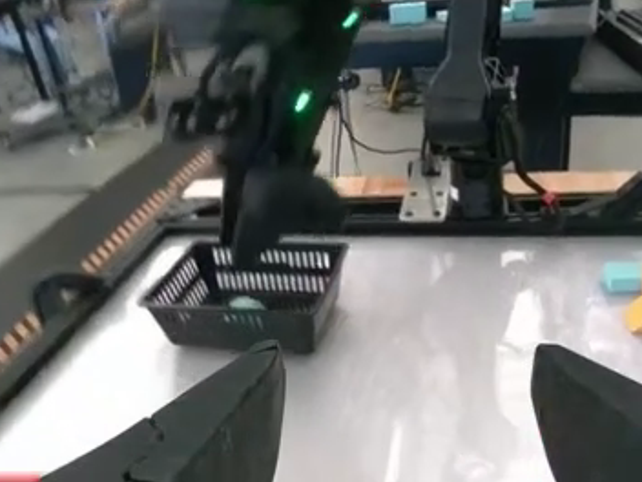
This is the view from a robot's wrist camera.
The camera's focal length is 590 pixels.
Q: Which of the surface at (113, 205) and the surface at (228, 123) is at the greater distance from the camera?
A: It's the surface at (113, 205).
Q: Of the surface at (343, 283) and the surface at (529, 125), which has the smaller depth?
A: It's the surface at (343, 283).
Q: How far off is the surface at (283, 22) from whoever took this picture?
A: That's 34.6 cm.
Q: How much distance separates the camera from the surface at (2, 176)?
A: I'd say 372.8 cm.
